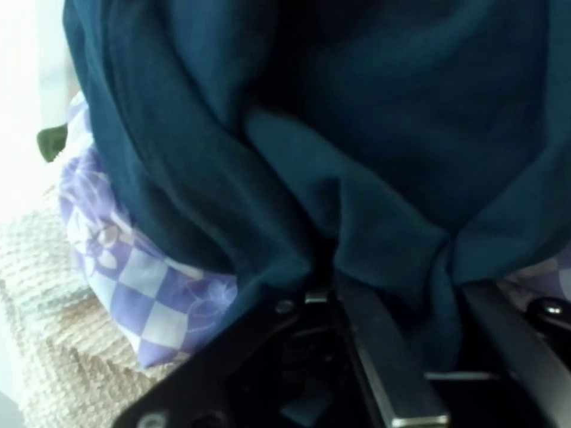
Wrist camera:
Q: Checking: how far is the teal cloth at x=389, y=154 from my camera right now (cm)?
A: The camera is 11.6cm from the teal cloth at x=389, y=154.
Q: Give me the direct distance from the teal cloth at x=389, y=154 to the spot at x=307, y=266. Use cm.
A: Close to 3.7cm.
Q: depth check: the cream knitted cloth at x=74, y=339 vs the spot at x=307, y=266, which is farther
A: The cream knitted cloth at x=74, y=339, it's more distant.
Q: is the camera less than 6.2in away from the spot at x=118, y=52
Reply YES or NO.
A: YES
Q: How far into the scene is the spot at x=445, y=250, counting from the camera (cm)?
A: I'd say 11.2cm.
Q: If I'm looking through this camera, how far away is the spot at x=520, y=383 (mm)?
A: That's 83mm.
